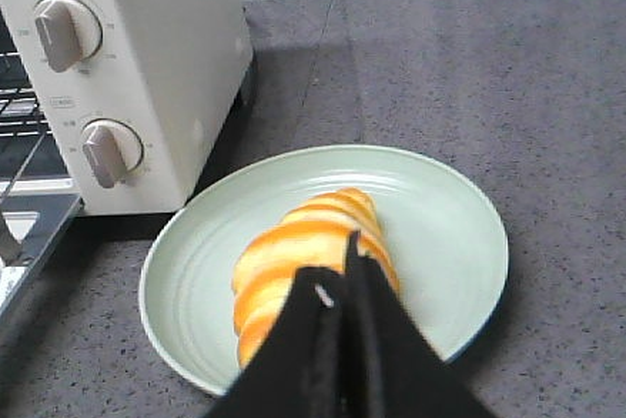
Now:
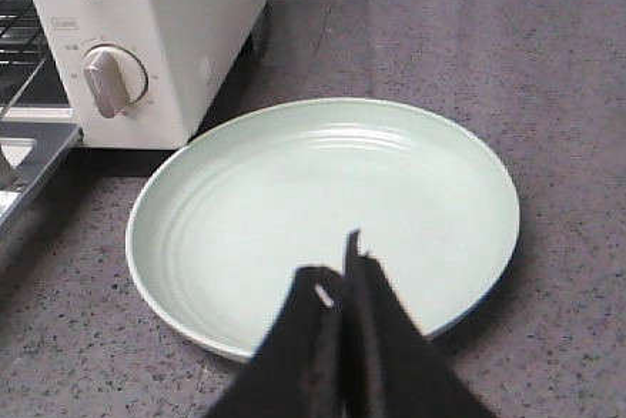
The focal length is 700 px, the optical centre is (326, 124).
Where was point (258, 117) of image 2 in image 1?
[251, 174]
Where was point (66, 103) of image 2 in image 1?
[66, 174]
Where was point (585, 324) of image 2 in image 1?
[573, 358]
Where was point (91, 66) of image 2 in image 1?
[89, 141]
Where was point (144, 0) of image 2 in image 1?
[136, 76]
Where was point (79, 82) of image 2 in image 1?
[77, 155]
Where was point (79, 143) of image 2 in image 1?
[80, 212]
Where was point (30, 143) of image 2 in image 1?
[34, 216]
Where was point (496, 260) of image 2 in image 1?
[487, 299]
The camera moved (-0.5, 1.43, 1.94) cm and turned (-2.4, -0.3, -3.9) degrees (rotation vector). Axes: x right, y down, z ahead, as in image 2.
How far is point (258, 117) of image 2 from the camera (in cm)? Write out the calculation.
Same point in image 1: (251, 174)
Lens distortion: small
Without the rotation = (251, 174) rotated by (2.4, 0.3, 3.9) degrees = (253, 140)
Shift in y = 140 - 117 = 23 px
Pixels from centre = 140 - 124 = 16 px
Depth = (focal length · move down - pixels from centre · move ahead) / shift = (700 · 1.43 - 16 · 1.94) / 23 = (1001 - 31.04) / 23 = 969.96 / 23 = 42.2 cm
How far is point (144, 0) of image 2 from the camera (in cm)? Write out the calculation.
Same point in image 1: (136, 76)
Lens distortion: small
Without the rotation = (136, 76) rotated by (2.4, 0.3, 3.9) degrees = (144, 34)
Shift in y = 34 - 0 = 34 px
Pixels from centre = 34 - 124 = -90 px
Depth = (focal length · move down - pixels from centre · move ahead) / shift = (700 · 1.43 - (-90) · 1.94) / 34 = (1001 - (-174.6)) / 34 = 1175.6 / 34 = 34.6 cm
